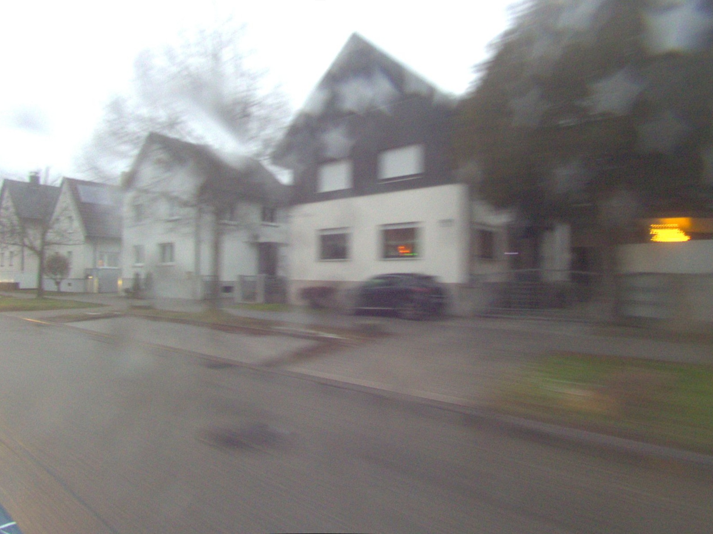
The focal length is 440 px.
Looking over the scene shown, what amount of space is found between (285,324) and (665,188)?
38.0 ft

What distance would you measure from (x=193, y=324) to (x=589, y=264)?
72.7ft

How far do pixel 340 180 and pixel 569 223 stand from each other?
8.61 metres

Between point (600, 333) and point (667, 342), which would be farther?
point (600, 333)

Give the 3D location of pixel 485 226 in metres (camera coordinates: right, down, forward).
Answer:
(4.75, -1.46, 16.96)

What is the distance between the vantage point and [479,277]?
14.9m

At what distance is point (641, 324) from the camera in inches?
476

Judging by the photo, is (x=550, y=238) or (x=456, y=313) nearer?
(x=456, y=313)

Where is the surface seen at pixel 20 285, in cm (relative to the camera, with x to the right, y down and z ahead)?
(-2985, 156, 3737)

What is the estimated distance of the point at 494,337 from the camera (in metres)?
10.3

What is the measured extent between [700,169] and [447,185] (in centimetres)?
671

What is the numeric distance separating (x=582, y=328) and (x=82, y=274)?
3446 cm

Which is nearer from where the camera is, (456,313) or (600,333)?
(600,333)

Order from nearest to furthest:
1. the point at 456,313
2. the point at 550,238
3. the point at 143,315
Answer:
the point at 456,313, the point at 143,315, the point at 550,238

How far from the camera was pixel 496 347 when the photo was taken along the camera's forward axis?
9425 mm

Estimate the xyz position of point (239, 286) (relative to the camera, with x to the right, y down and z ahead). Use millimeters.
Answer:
(-5916, 954, 22000)

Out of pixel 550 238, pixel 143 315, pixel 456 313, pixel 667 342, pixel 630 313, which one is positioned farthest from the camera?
pixel 550 238

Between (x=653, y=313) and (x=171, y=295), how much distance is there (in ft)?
75.4

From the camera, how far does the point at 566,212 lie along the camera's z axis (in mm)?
14447

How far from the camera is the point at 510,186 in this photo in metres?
12.6

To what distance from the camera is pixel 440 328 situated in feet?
42.1

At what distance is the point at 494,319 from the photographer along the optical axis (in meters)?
14.7

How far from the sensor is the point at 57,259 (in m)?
32.0
